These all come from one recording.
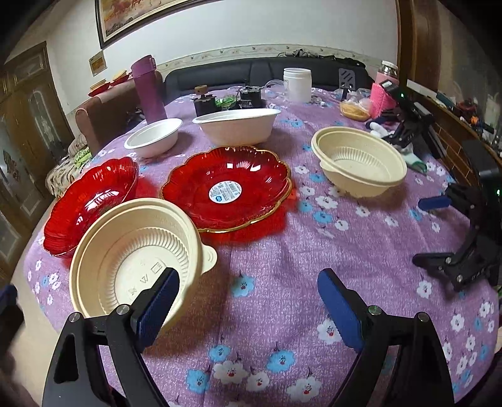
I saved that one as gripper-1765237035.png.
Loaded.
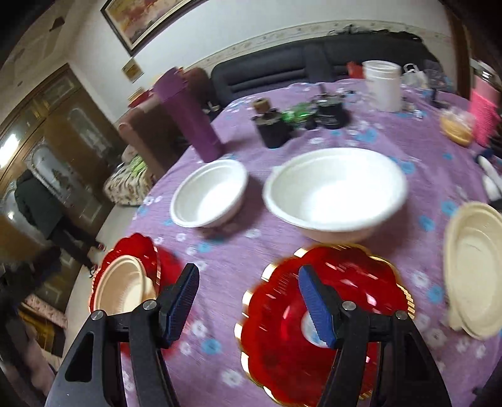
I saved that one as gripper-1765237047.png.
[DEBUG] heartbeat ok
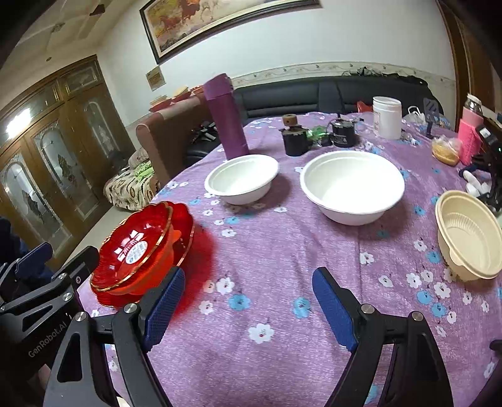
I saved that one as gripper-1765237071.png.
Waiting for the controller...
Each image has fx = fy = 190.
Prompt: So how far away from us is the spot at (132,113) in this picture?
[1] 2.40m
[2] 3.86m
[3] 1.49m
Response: [1]

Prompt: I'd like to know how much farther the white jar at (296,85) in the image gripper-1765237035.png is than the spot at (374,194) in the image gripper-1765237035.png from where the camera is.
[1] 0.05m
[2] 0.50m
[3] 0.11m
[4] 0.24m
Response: [4]

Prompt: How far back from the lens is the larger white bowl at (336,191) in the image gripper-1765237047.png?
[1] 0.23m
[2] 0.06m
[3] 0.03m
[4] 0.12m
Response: [1]

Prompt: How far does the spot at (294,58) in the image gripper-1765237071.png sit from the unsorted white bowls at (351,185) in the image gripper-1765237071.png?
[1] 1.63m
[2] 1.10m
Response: [1]

